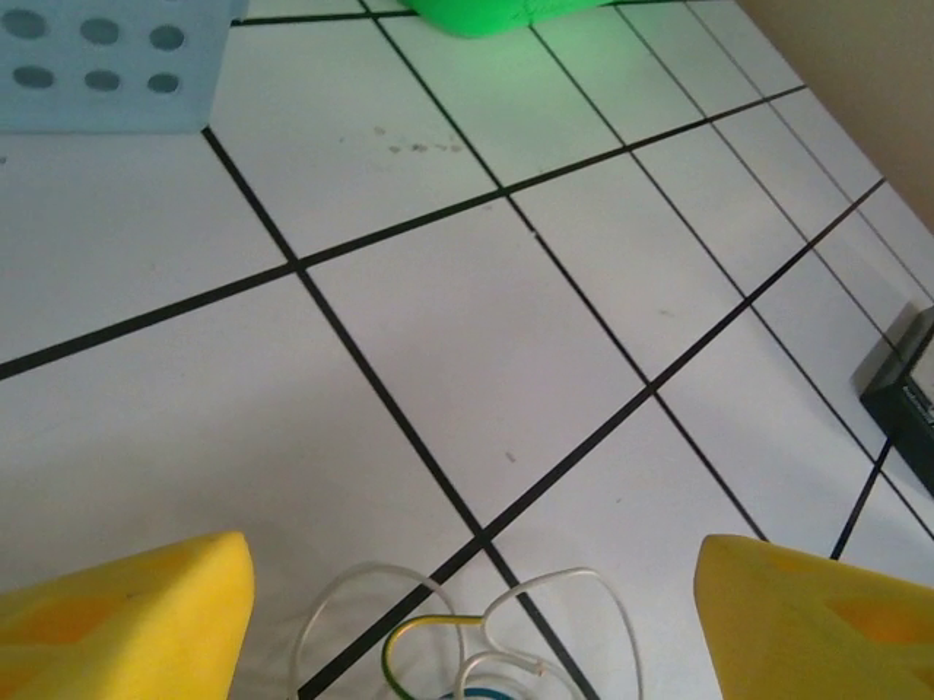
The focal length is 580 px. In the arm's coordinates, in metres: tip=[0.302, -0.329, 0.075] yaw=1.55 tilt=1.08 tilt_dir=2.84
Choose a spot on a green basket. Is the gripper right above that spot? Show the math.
Green basket: pixel (464, 22)
Spot straight below the gripper: (351, 610)
Gap right in the picture ~ 0.019 m
Gap up in the picture ~ 0.245 m
Picture right, in the arm's axes = (cos(yaw), sin(yaw)) = (cos(1.55), sin(1.55)) = (0.021, 1.000)
Picture up, in the arm's axes = (-sin(yaw), cos(yaw)) = (-1.000, 0.021)
Move = gap right * picture right + gap up * picture up = 0.019 * (0.021, 1.000) + 0.245 * (-1.000, 0.021) = (-0.245, 0.024) m
Goal = tip + move = (0.302, -0.329) + (-0.245, 0.024) = (0.057, -0.305) m
Length of the move = sqrt((-0.245)**2 + 0.024**2) = 0.246 m
Lined up (within 0.02 m)? 0.246 >= 0.02, so no
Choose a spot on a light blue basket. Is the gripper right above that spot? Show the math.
Light blue basket: pixel (85, 64)
Spot straight below the gripper: (351, 610)
Gap right in the picture ~ -0.092 m
Gap up in the picture ~ 0.116 m
Picture right, in the arm's axes = (cos(yaw), sin(yaw)) = (cos(1.55), sin(1.55)) = (0.021, 1.000)
Picture up, in the arm's axes = (-sin(yaw), cos(yaw)) = (-1.000, 0.021)
Move = gap right * picture right + gap up * picture up = -0.092 * (0.021, 1.000) + 0.116 * (-1.000, 0.021) = (-0.118, -0.090) m
Goal = tip + move = (0.302, -0.329) + (-0.118, -0.090) = (0.184, -0.419) m
Length of the move = sqrt((-0.118)**2 + (-0.090)**2) = 0.148 m
Lined up (within 0.02 m)? 0.148 >= 0.02, so no
